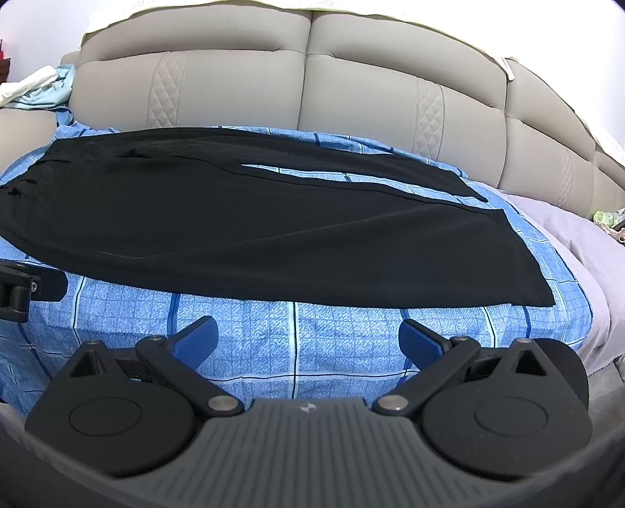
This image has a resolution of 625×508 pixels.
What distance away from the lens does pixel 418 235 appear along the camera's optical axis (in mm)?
332

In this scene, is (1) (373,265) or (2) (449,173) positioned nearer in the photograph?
(1) (373,265)

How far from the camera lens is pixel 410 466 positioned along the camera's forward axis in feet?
0.122

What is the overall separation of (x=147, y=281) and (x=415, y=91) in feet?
2.321

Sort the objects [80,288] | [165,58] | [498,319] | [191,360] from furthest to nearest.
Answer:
[165,58]
[498,319]
[80,288]
[191,360]

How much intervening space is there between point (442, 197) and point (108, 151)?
581 mm

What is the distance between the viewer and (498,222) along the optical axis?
1.308ft

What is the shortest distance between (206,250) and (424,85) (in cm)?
68.1

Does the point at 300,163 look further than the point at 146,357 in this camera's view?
Yes

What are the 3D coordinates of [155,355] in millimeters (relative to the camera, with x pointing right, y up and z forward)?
(-46, -32, 75)

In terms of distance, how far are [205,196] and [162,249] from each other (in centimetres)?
9.8

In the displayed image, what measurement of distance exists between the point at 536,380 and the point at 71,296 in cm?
31.9

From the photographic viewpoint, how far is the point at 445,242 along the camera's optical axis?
1.092 feet

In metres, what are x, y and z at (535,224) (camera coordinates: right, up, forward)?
(0.521, 0.055, 0.524)

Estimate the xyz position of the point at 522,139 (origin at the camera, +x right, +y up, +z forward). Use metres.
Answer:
(0.690, 0.353, 0.709)

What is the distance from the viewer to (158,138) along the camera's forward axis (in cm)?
51.6

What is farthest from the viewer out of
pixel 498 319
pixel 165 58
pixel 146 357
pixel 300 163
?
pixel 165 58

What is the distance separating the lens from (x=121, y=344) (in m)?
0.199

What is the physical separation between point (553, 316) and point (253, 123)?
67.7cm

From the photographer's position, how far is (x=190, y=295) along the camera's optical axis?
232 mm

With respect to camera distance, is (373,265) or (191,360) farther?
(373,265)

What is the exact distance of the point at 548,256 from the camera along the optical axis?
36.8 centimetres

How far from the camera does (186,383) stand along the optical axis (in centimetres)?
6.3
